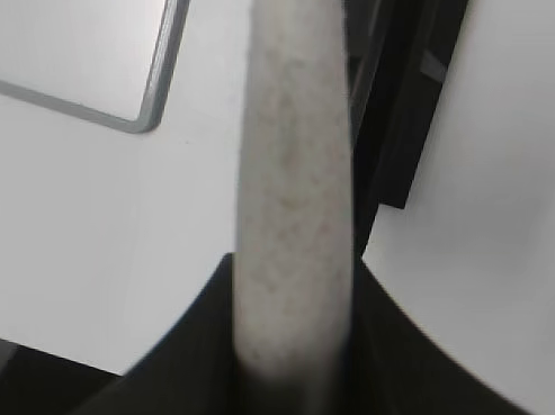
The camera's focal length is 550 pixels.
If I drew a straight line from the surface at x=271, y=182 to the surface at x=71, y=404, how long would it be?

62.0 centimetres

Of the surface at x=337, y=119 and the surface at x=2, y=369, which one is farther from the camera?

the surface at x=2, y=369

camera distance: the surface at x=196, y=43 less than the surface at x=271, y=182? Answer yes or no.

no

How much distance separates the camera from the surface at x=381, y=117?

19.8 centimetres

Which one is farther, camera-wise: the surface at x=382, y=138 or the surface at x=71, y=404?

the surface at x=71, y=404

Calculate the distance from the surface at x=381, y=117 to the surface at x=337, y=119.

11.9 centimetres

